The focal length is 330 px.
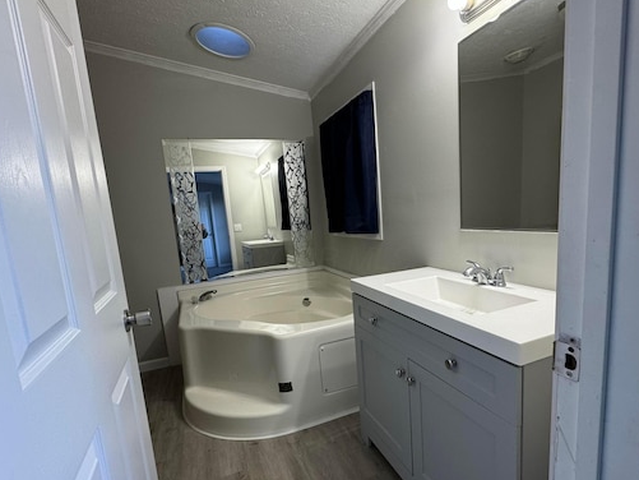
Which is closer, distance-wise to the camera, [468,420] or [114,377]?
[114,377]

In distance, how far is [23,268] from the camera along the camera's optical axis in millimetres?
418

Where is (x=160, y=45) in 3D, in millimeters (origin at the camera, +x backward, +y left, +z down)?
(-2520, 1147, -1397)

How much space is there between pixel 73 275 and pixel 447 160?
5.09 ft

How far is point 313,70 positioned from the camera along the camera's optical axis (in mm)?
2712

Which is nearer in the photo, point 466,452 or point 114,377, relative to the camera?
point 114,377

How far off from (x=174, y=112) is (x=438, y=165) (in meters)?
2.23

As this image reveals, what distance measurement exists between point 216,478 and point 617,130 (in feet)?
6.28

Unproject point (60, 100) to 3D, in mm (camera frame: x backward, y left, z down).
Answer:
(-677, 502, -268)

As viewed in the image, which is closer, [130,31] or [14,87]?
[14,87]

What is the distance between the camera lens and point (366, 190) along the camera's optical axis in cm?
228

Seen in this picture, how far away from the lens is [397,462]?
134 cm

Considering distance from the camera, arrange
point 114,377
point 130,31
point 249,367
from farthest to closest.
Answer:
point 130,31 > point 249,367 > point 114,377

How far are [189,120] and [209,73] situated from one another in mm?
425

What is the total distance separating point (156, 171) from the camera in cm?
279

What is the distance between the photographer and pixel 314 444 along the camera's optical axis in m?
1.69

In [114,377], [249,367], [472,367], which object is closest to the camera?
[114,377]

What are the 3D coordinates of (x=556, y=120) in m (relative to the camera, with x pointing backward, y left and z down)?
(-1.15, -0.83, -0.41)

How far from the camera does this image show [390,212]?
2.11m

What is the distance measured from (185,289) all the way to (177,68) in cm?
181

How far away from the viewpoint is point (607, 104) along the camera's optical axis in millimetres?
403

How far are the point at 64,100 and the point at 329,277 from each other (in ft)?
8.44

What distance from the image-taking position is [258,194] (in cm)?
347
